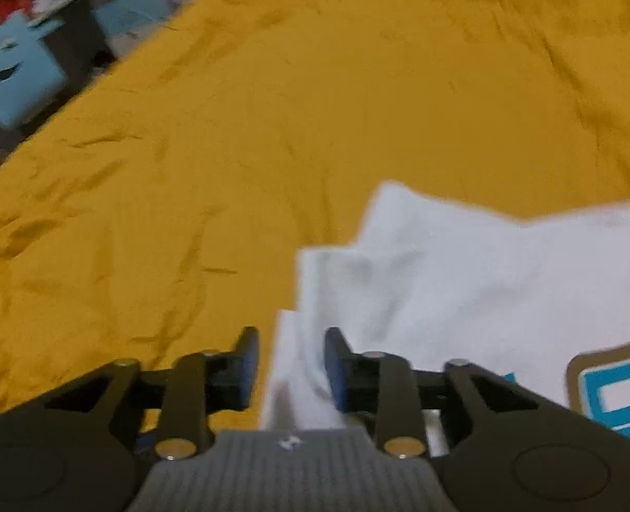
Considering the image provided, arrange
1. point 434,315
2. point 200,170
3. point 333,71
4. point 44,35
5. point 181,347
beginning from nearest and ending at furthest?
point 434,315
point 181,347
point 200,170
point 333,71
point 44,35

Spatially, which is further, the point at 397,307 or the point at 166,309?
the point at 166,309

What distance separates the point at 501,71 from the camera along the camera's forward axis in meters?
0.36

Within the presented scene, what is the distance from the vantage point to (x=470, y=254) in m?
0.21

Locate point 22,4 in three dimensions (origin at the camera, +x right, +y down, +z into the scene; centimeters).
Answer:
(-166.5, -144.9, 137.7)

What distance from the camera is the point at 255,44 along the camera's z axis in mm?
553

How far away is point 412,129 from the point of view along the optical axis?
0.33 metres

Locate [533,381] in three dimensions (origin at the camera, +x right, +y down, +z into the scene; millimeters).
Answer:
(117, 67, 175)

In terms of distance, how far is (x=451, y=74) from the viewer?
0.38 metres

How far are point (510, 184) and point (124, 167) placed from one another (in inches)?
15.29

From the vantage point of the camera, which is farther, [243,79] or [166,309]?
[243,79]

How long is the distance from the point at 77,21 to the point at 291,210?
2081mm

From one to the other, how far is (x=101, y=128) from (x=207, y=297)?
1.232ft

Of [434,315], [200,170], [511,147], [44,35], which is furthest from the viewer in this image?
[44,35]

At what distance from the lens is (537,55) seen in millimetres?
369

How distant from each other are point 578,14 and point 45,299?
0.82 m

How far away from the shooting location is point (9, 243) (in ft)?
1.17

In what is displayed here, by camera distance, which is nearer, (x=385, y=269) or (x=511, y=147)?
(x=385, y=269)

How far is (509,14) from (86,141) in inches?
26.33

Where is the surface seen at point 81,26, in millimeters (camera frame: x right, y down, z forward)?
(-1232, -1222, 1512)

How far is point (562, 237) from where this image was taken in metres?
0.22

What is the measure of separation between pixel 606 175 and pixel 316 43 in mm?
426

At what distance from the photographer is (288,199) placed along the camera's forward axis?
0.998ft
